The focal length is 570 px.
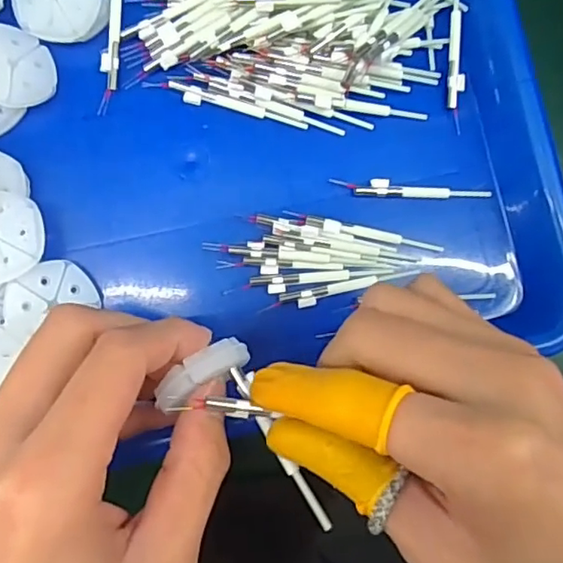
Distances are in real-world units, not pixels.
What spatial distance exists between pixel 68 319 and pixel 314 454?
0.093 meters

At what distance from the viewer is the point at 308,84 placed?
0.265 m

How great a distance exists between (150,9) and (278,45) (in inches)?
2.55

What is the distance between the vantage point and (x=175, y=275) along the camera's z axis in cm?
26.7

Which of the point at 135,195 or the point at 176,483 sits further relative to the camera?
the point at 135,195

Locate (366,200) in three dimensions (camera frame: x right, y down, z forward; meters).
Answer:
(0.041, -0.040, 0.277)

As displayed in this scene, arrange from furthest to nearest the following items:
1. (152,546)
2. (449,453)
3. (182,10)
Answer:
(182,10) > (152,546) > (449,453)

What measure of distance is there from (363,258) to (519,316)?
0.273 ft

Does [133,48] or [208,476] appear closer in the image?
[208,476]

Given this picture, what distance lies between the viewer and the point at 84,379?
0.163 metres

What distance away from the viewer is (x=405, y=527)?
0.610 ft

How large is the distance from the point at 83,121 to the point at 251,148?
8.0cm

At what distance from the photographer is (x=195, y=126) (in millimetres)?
270

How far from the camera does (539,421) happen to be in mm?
153

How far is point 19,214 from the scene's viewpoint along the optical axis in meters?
0.234

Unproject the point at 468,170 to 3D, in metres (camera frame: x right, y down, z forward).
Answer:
(0.095, -0.057, 0.288)

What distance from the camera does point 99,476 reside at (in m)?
0.161

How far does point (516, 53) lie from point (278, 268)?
15.4 cm

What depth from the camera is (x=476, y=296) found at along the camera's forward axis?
282 mm

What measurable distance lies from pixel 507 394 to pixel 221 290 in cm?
14.4

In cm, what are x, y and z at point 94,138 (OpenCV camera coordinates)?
(-8.9, -6.8, 26.6)

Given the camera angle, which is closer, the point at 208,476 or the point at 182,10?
the point at 208,476

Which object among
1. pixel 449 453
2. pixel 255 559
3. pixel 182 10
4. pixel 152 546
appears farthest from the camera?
pixel 255 559
